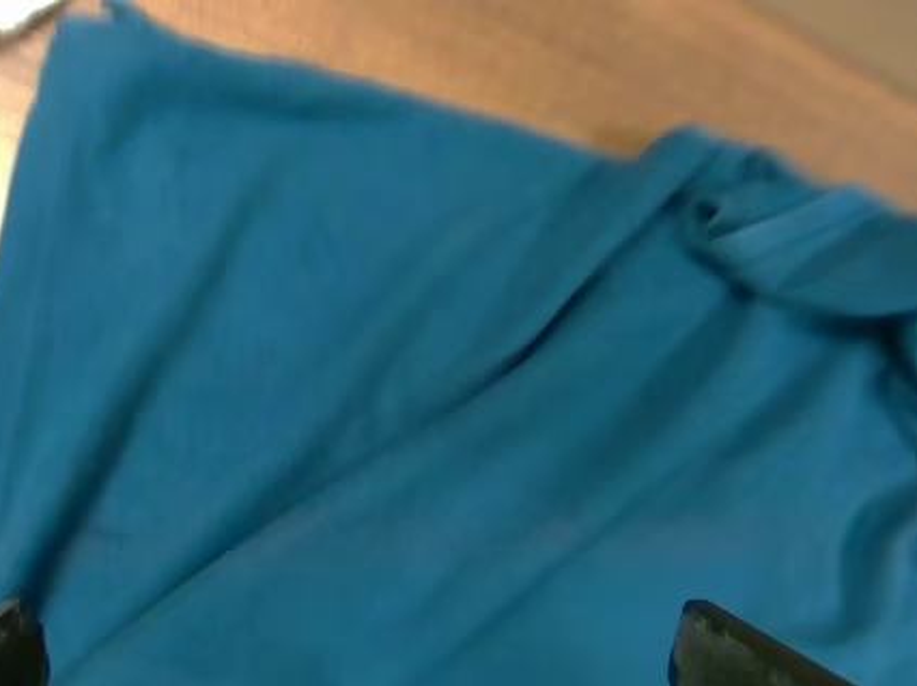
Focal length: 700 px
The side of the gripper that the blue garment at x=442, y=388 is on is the right.
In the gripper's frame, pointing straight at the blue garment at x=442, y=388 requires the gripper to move down.
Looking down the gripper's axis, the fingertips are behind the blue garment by 0.222 m.
